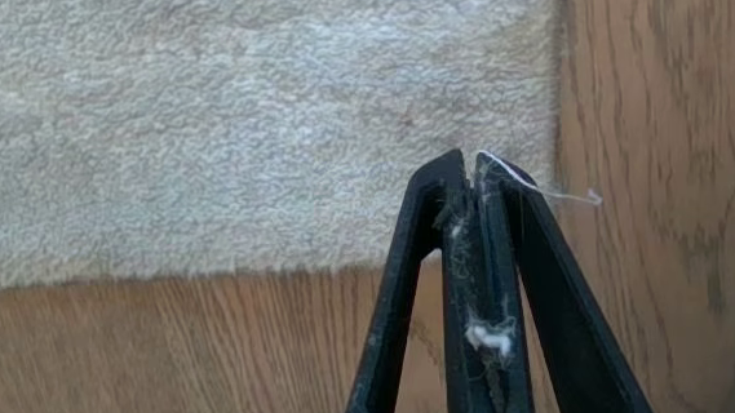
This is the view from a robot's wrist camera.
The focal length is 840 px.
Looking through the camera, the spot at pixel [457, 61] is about 41.1 cm away.
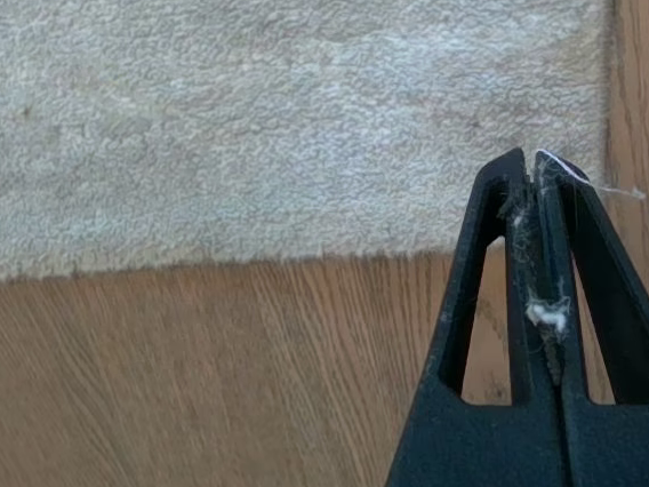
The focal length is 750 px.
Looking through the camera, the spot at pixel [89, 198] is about 49.9 cm away.
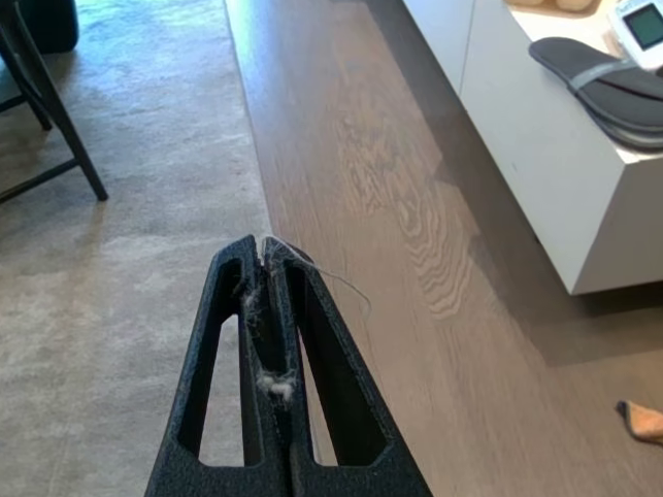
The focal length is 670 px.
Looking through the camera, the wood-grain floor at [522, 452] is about 114.7 cm away.
